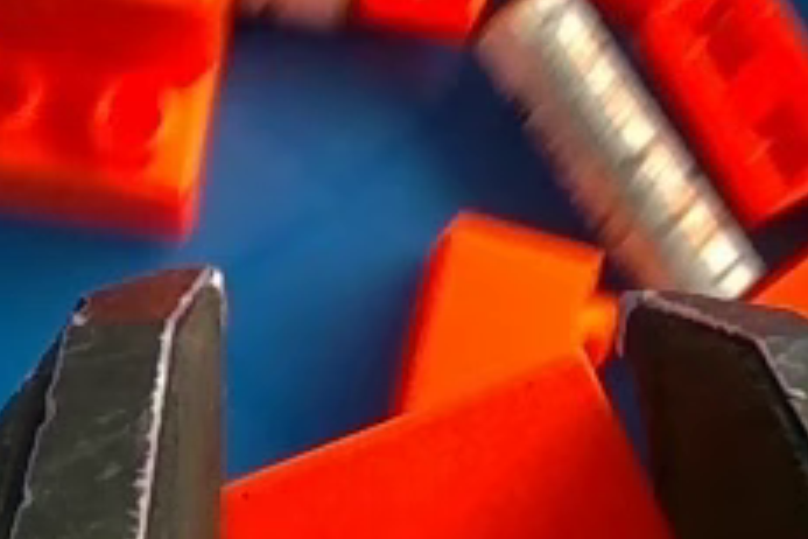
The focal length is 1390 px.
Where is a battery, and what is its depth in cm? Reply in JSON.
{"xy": [631, 173], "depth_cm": 18.0}
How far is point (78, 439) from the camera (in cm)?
7.8
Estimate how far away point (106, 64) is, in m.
0.16
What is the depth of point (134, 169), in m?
0.16
